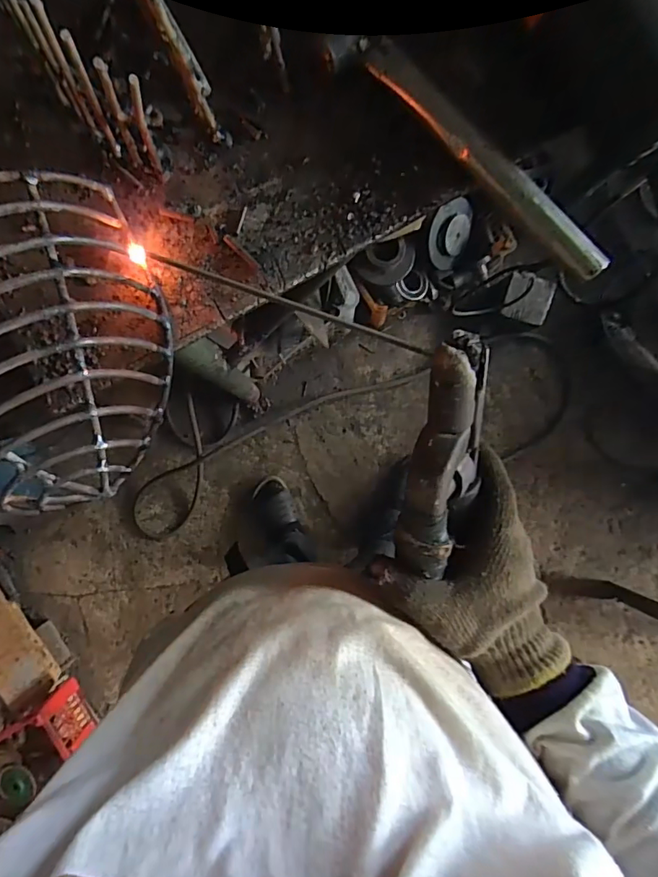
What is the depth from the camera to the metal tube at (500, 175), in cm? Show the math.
Edge pixels: (369, 47), (598, 276)
True size across the line of sight ≈ 21.5 cm
Apparent size = √((598 − 369)² + (276 − 47)²) = 324 px
Focal length ≈ 490 px
Distance from the camera = focal length × true size ÷ apparent size = 490 × 21.5 ÷ 324 = 32.5 cm
